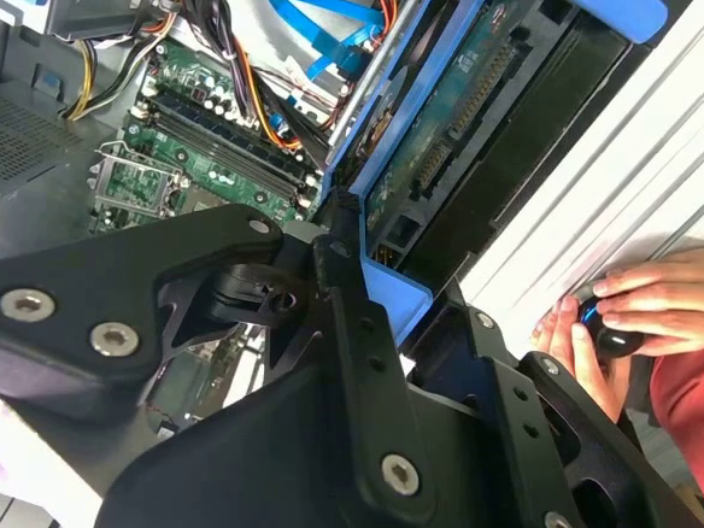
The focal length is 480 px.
The image puts the surface at 279,497 at a depth of 6.1 cm.
As far as I can tell, the surface at 672,410 is 71.6 cm from the camera.
The camera is separated from the surface at 682,185 by 42.2 cm.
In the depth comparison of the surface at 546,281 and the surface at 406,229, the closer one is the surface at 406,229.
